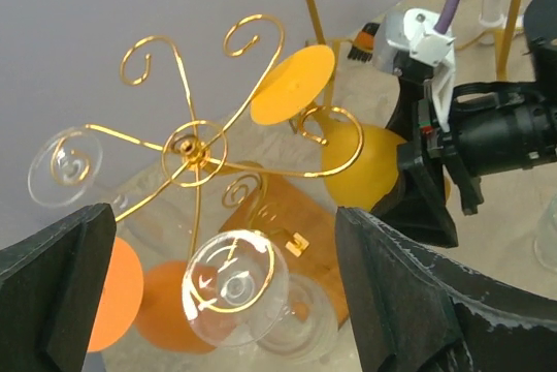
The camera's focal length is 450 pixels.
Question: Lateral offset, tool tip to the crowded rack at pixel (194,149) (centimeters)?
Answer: Left 3.4 cm

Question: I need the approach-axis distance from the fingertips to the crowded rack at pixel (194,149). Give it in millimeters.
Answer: About 157 mm

